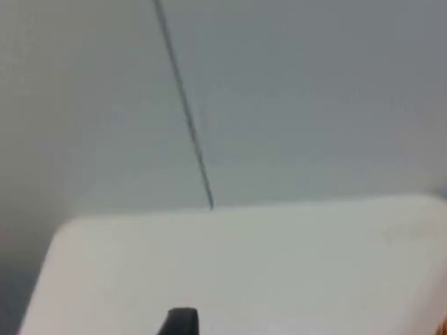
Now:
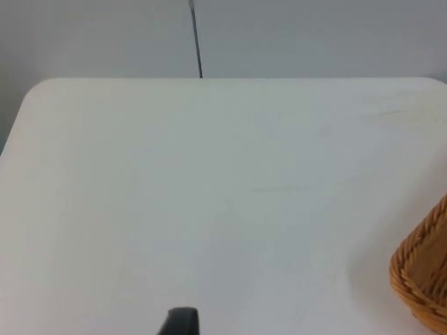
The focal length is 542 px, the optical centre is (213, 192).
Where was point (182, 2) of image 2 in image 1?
[190, 147]
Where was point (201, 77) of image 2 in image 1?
[212, 206]
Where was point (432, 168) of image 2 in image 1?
[437, 280]
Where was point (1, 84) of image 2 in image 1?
[33, 226]
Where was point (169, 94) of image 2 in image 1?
[185, 223]
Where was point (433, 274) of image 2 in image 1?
out of view
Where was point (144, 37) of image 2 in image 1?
[159, 177]
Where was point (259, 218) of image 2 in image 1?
out of view
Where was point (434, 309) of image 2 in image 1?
out of view
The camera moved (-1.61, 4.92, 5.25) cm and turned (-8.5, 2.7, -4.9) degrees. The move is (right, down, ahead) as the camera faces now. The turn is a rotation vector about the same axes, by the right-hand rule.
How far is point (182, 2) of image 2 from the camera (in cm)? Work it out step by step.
In image 1: (190, 147)
Lens distortion: small
Corrected for the turn = (190, 147) rotated by (8.5, -2.7, 4.9) degrees = (171, 61)
Parallax in y = 61 - 2 = 59 px
Pixels from centre = 61 - 192 = -131 px
Depth = (focal length * move down - pixels from centre * move ahead) / parallax = (542 * 4.92 - (-131) * 5.25) / 59 = (2666.64 - (-687.75)) / 59 = 3354.39 / 59 = 56.9 cm
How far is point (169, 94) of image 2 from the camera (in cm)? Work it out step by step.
In image 1: (185, 223)
Lens distortion: small
Corrected for the turn = (185, 223) rotated by (8.5, -2.7, 4.9) degrees = (160, 139)
Parallax in y = 139 - 94 = 45 px
Pixels from centre = 139 - 192 = -53 px
Depth = (focal length * move down - pixels from centre * move ahead) / parallax = (542 * 4.92 - (-53) * 5.25) / 45 = (2666.64 - (-278.25)) / 45 = 2944.89 / 45 = 65.4 cm
